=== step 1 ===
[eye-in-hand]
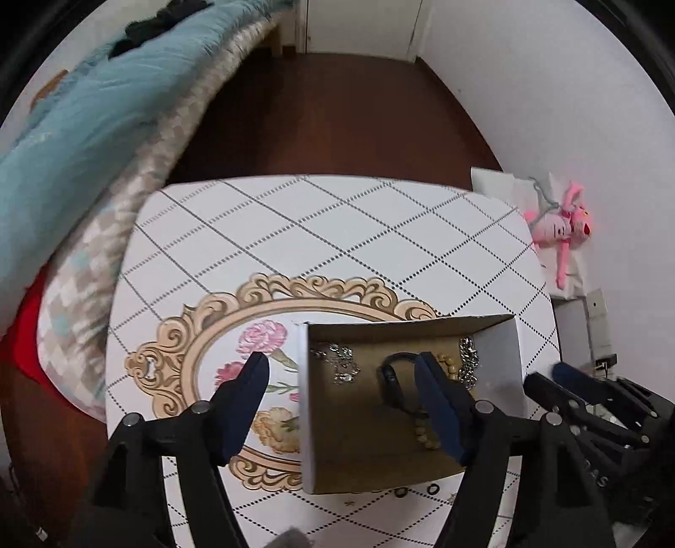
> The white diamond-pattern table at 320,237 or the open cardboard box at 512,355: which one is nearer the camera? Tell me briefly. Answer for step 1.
The open cardboard box, it seems.
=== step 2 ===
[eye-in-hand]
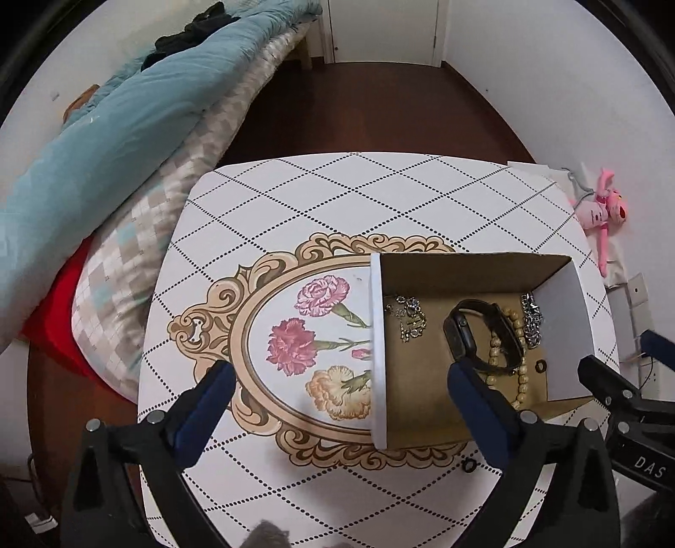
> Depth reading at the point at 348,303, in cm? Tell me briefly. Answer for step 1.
About 24.9cm from the camera.
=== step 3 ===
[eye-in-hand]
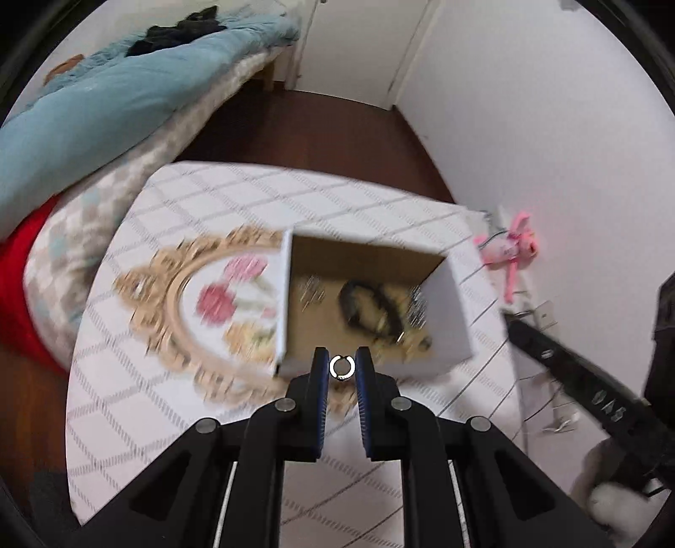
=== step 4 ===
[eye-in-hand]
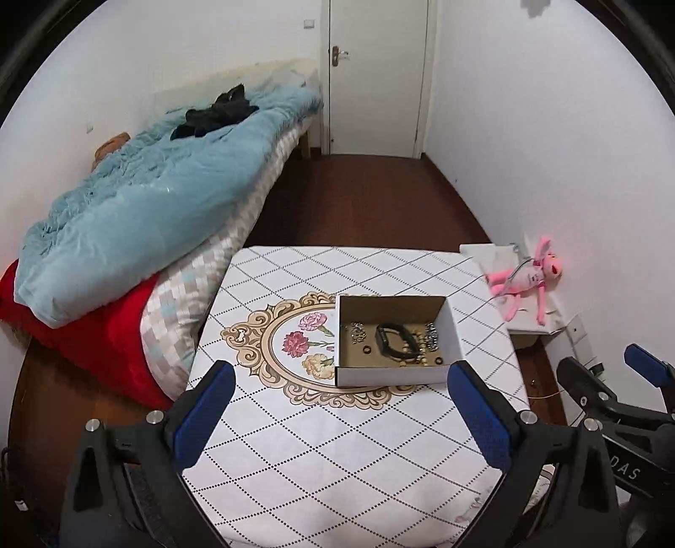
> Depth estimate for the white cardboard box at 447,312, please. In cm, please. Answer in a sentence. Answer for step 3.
It's about 26.3cm away.
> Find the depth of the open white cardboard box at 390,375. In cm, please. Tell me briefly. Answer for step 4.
Roughly 33.2cm from the viewpoint.
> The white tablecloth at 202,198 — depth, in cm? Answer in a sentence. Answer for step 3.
I'd say 30.7cm.
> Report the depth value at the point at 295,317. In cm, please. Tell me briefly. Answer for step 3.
Approximately 26.0cm.
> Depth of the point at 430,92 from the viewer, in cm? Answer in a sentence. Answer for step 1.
It's roughly 124.4cm from the lens.
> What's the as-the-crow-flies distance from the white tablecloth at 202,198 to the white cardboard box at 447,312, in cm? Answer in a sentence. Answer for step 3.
It's about 34.3cm.
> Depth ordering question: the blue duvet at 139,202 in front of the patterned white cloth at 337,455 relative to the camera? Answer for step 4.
Nope
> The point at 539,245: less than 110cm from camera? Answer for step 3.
Yep
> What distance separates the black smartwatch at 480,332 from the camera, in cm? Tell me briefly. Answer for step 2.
Around 20.2cm.
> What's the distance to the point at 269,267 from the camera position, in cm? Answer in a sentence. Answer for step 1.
The depth is 25.4cm.
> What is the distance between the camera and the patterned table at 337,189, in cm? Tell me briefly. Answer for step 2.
Around 27.9cm.
